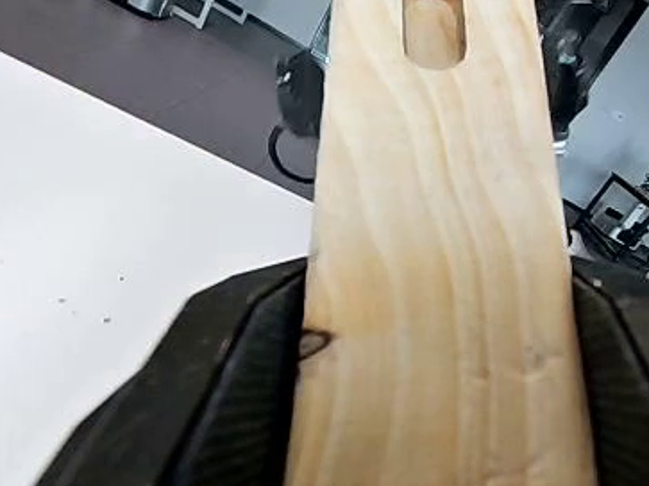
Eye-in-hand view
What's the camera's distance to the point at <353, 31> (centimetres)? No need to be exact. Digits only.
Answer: 10
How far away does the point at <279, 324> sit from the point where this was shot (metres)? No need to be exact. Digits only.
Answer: 0.08
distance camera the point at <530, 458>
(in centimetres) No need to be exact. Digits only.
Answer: 7
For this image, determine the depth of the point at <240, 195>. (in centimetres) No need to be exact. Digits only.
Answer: 62
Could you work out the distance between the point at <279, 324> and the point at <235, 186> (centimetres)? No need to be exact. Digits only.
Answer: 57
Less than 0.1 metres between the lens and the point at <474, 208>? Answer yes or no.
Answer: Yes.
